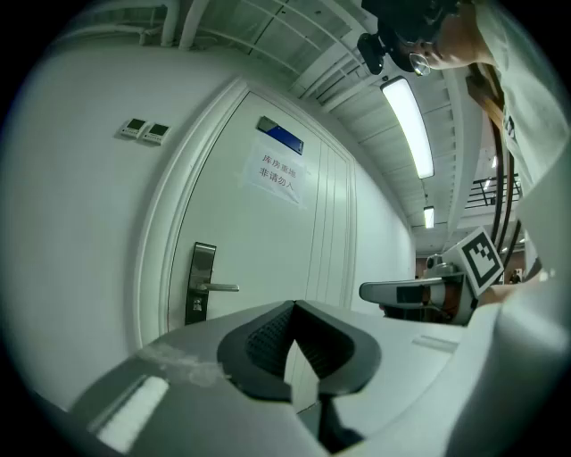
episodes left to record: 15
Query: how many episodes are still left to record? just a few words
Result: 15 episodes left
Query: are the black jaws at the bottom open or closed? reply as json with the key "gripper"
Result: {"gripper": "open"}
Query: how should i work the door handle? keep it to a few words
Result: grip the lever, press down gently
Query: Need depth of the point at <384, 250> from the camera. Measure in millimetres. Digits only.
Result: 1237
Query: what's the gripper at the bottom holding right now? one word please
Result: nothing
Query: Determine whether the paper notice @ <277, 178> is positioned at a distance of less than 980 millimeters from the camera. (Y/N)
Result: Y.
Query: Say the depth of the point at <332, 141>. Measure in millimetres. Digits only.
Result: 908
